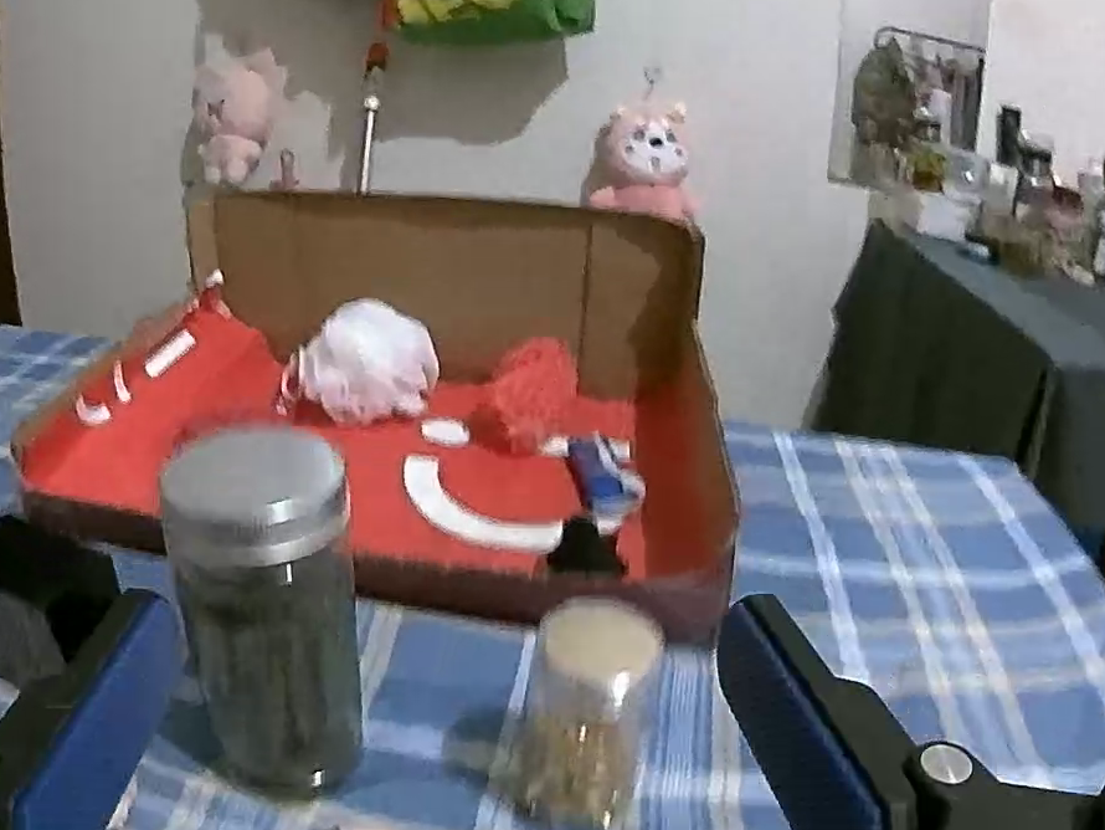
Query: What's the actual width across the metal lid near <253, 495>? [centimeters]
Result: 5.3 cm
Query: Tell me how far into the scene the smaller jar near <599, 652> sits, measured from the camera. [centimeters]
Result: 21.8 cm
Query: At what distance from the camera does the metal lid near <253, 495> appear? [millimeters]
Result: 204 mm
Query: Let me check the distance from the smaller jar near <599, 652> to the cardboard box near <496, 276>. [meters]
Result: 0.350 m
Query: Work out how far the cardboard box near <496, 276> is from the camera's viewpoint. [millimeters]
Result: 530 mm
